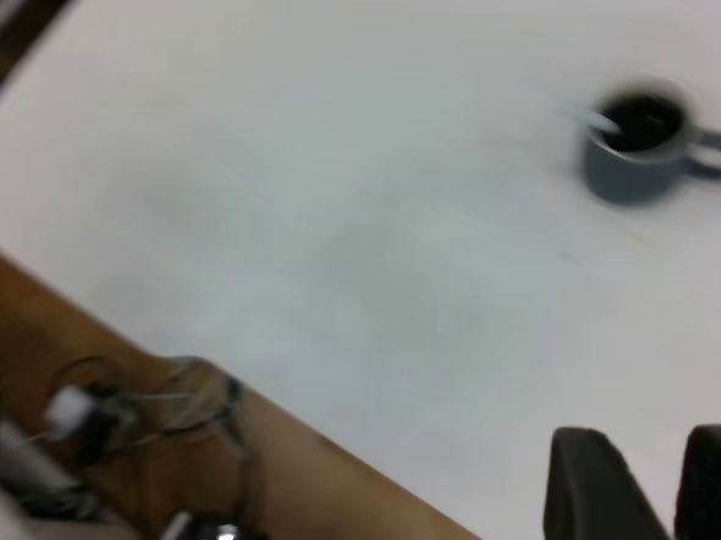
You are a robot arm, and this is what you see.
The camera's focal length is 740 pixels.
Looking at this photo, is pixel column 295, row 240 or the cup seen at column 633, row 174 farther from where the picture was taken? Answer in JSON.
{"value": "pixel column 295, row 240"}
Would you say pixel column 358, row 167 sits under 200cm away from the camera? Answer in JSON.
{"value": true}
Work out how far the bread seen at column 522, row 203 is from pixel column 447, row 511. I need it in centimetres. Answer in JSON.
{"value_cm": null}
